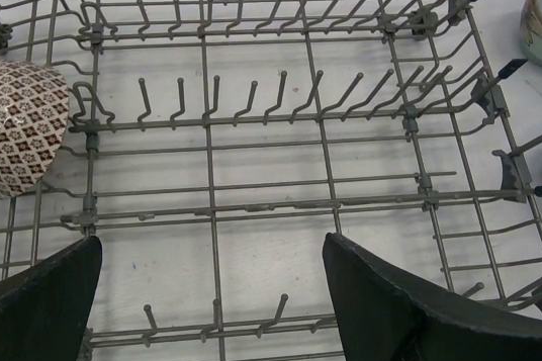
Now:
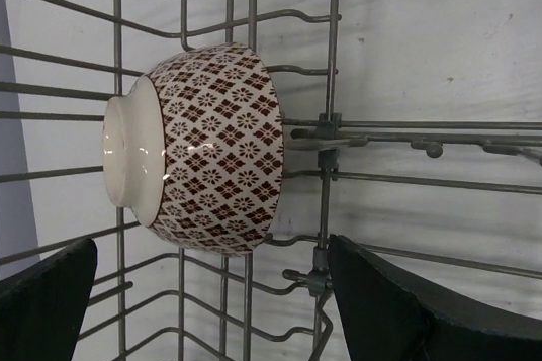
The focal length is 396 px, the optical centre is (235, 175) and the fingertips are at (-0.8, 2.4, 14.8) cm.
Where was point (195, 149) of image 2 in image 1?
[10, 116]
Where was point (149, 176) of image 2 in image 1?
out of view
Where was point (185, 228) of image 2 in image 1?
out of view
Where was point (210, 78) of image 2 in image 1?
[33, 82]
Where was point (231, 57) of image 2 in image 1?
[49, 75]
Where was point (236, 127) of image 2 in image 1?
[39, 114]
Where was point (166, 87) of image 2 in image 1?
[2, 76]
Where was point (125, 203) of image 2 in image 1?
out of view
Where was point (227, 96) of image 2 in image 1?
[40, 95]
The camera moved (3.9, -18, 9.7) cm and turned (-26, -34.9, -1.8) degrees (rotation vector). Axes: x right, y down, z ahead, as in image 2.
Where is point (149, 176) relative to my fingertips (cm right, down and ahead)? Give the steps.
Match in image 1: out of view, so can't triangulate
Estimated depth ≈ 17.2 cm
Right of the camera = (x − centre x) × depth ÷ focal length = (149 − 235) × 17.2 ÷ 396 = -3.7 cm
Down from the camera = (y − centre y) × depth ÷ focal length = (176 − 175) × 17.2 ÷ 396 = 0.0 cm
From the fingertips = (right, down, depth) − fingertips = (-3.7, 0.0, 17.2) − (-0.8, 2.4, 14.8) = (-2.9, -2.4, 2.4) cm
Between the fingers? no
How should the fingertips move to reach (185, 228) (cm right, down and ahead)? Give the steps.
Match in image 1: out of view, so can't triangulate
Estimated depth ≈ 18.0 cm
Right of the camera = (x − centre x) × depth ÷ focal length = (185 − 235) × 18.0 ÷ 396 = -2.3 cm
Down from the camera = (y − centre y) × depth ÷ focal length = (228 − 175) × 18.0 ÷ 396 = 2.4 cm
From the fingertips = (right, down, depth) − fingertips = (-2.3, 2.4, 18.0) − (-0.8, 2.4, 14.8) = (-1.5, 0.0, 3.2) cm
Between the fingers? no
